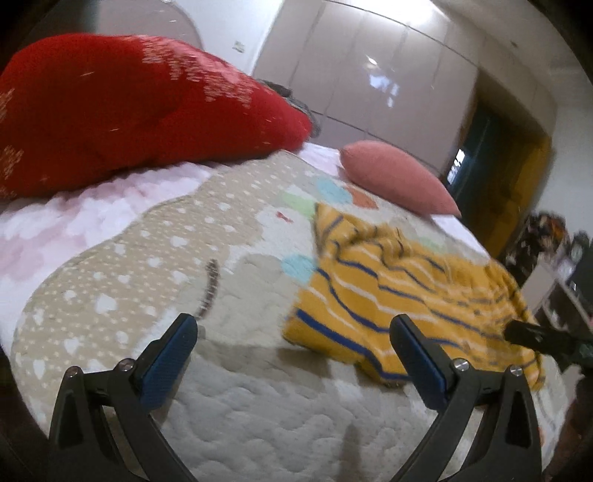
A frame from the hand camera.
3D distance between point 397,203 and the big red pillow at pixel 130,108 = 66.2 cm.
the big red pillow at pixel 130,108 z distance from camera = 19.6 cm.
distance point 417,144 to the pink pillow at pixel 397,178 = 163.7 cm.
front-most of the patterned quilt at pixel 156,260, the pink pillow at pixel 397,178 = The patterned quilt.
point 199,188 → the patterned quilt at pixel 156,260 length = 15.3 cm.
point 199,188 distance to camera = 27.7 cm.
